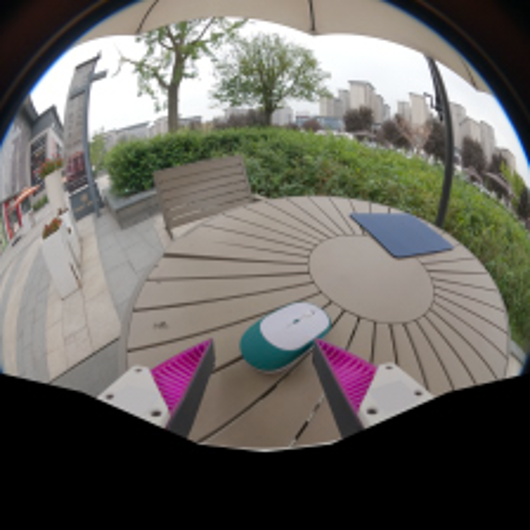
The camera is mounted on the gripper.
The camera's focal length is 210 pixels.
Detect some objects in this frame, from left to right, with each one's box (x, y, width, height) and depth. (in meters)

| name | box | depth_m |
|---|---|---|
| brown wooden bench | [154, 156, 109, 81] | 0.899 |
| teal and white mouse | [241, 303, 90, 71] | 0.183 |
| blue mouse pad | [350, 213, 104, 45] | 0.404 |

